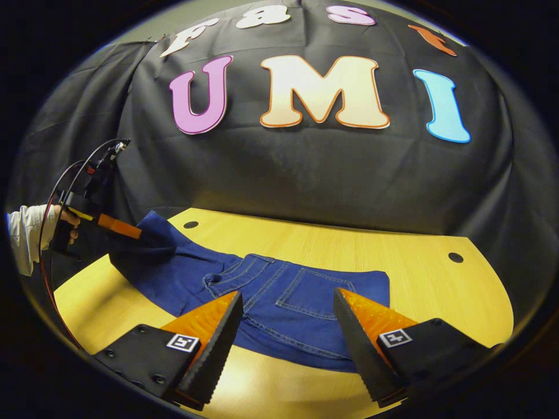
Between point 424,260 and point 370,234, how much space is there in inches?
7.72

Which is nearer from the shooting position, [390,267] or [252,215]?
[390,267]

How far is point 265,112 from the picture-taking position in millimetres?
498

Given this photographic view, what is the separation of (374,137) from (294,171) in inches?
10.46

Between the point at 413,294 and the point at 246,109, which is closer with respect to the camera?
the point at 413,294

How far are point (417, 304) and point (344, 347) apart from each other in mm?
188

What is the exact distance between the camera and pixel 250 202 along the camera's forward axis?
65.8 cm

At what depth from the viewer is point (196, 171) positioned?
0.68 m

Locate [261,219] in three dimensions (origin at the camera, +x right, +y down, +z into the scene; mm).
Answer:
(-64, 39, 664)

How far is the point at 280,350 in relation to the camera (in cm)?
18.8

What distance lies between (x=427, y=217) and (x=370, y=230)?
0.669 feet

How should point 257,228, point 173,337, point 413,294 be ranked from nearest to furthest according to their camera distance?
point 173,337 → point 413,294 → point 257,228

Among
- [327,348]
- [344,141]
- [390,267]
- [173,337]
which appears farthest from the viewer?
[344,141]

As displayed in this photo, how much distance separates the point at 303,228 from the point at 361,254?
0.21 metres

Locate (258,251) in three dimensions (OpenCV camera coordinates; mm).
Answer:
(-54, 124, 471)

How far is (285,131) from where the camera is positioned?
50.9 centimetres

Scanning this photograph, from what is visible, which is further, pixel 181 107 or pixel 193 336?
pixel 181 107

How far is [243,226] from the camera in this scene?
2.014 ft

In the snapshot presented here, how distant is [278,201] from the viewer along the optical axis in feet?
2.03

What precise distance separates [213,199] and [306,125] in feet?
1.54

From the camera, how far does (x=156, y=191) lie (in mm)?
829

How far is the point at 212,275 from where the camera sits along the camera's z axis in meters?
0.33

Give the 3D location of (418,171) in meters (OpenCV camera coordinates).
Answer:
(0.397, -0.127, 0.419)
